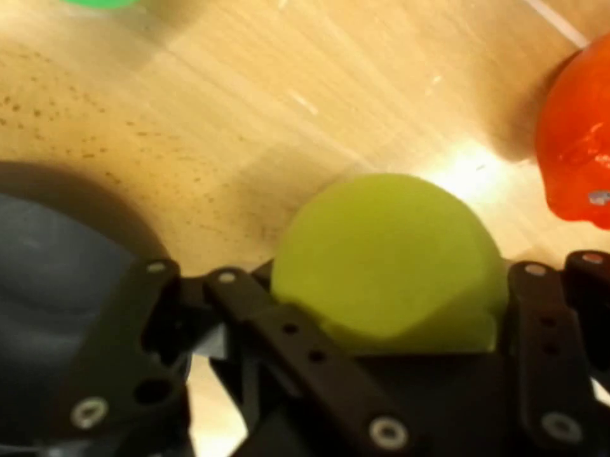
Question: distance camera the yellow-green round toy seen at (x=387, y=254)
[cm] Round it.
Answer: 11 centimeters

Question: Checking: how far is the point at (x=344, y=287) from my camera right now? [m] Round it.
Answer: 0.11 meters

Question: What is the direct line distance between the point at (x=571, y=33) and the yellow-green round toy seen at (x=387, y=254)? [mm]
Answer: 165 millimeters

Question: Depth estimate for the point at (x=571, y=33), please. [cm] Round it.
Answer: 21 centimeters

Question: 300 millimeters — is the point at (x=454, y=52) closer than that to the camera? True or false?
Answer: True

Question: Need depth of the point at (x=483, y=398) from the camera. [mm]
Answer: 82 millimeters

